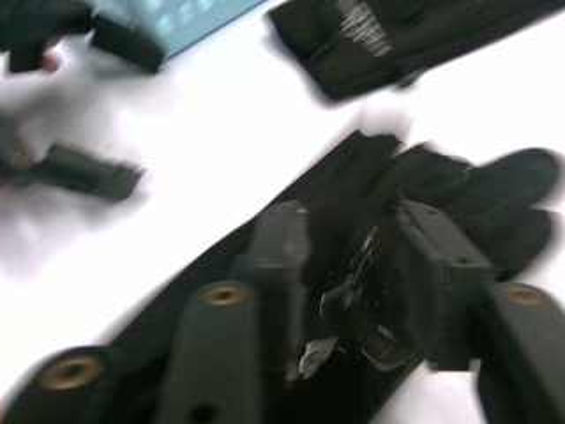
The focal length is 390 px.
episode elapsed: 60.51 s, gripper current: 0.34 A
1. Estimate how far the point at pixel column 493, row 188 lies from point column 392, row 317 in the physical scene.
Roughly 7.6 cm
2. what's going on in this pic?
A wrist-camera view of a dark gripper over black fabric on a white surface, with another dark fabric item, part of a light blue object and other dark mechanical parts near the top and left.
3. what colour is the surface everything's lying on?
The surface is white.
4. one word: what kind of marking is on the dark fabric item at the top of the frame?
Text
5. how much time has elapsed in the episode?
60.51 s
